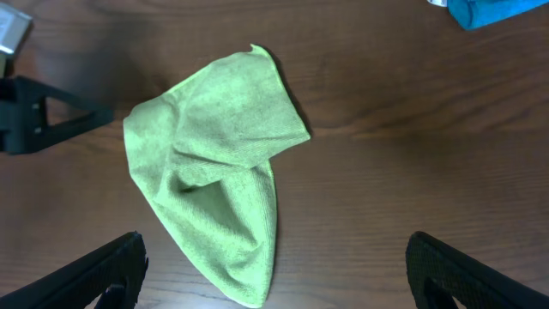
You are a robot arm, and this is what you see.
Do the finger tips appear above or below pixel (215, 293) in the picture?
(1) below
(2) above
2
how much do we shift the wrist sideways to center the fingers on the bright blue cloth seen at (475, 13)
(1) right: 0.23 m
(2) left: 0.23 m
1
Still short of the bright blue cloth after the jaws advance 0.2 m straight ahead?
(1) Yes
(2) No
1
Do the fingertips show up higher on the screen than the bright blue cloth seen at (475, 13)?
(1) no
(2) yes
1
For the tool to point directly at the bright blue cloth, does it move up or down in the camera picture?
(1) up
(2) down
1
